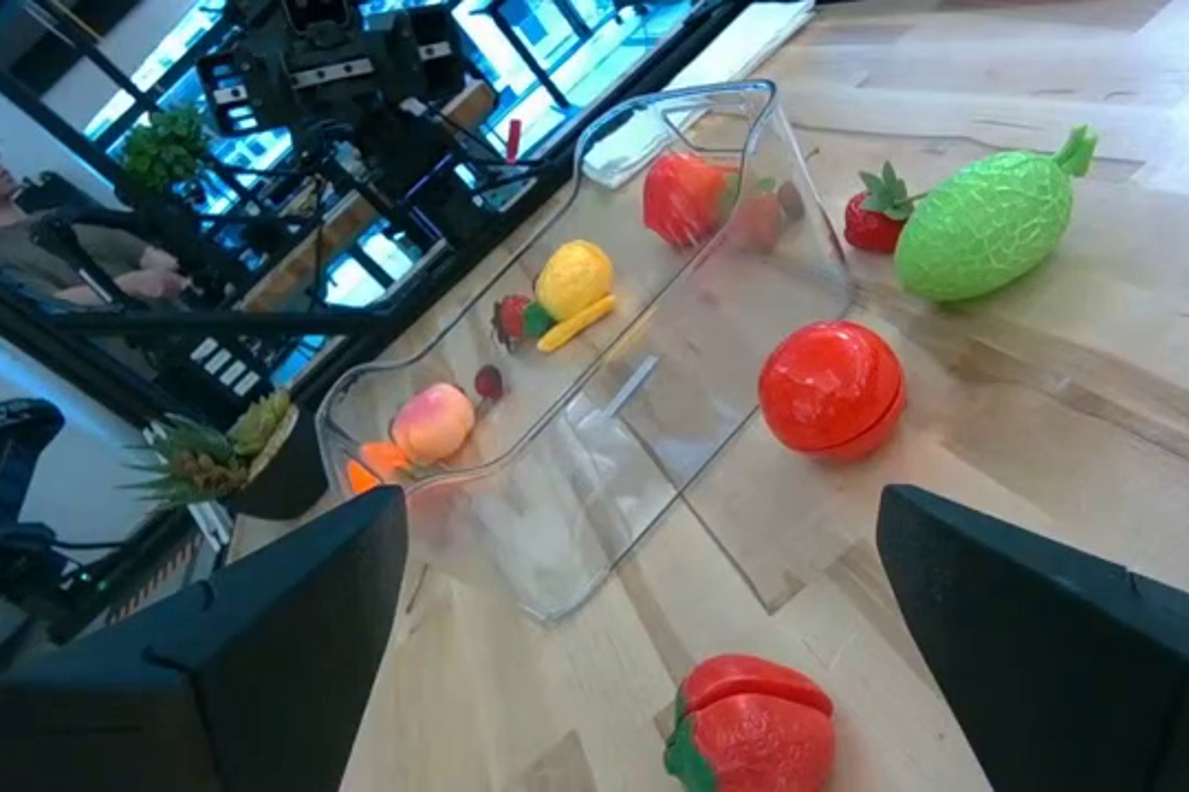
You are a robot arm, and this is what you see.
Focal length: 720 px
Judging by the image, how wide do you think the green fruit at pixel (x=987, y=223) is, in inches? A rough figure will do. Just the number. 2
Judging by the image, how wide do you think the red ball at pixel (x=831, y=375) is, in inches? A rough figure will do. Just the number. 2
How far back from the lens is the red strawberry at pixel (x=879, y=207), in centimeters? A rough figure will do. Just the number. 33
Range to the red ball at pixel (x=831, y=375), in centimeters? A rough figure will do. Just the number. 26
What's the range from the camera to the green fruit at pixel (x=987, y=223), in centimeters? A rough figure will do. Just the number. 26
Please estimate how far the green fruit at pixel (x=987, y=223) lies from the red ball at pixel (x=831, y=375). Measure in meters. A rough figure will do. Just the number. 0.08
